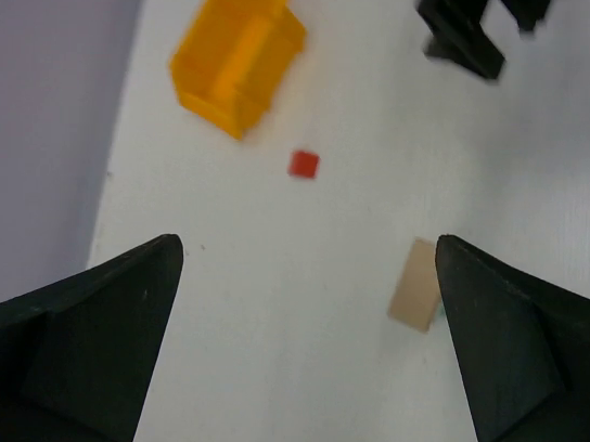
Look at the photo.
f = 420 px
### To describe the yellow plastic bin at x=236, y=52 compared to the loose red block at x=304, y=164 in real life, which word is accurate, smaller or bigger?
Bigger.

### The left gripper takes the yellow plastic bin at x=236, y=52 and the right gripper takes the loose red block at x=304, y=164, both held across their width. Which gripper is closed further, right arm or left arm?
Right arm.

